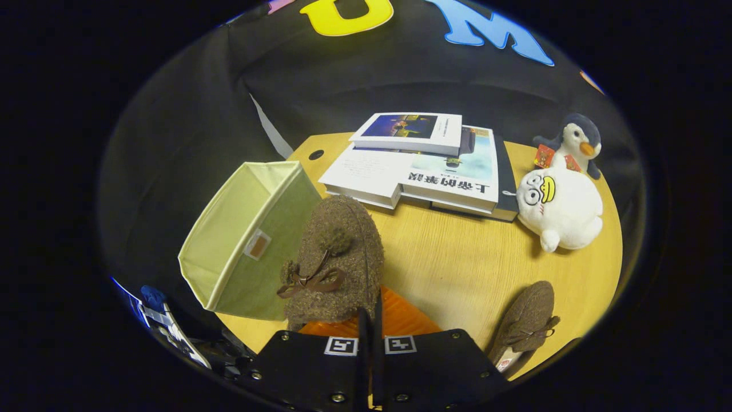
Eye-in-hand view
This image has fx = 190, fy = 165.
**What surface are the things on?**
A light wooden table

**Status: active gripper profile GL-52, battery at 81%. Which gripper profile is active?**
GL-52

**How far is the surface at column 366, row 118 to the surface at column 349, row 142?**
About 13.5 centimeters.

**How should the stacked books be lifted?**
Support the stack from below and keep it level so the top book doesn't slide off.

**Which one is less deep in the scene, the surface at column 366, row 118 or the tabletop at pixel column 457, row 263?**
The tabletop at pixel column 457, row 263.

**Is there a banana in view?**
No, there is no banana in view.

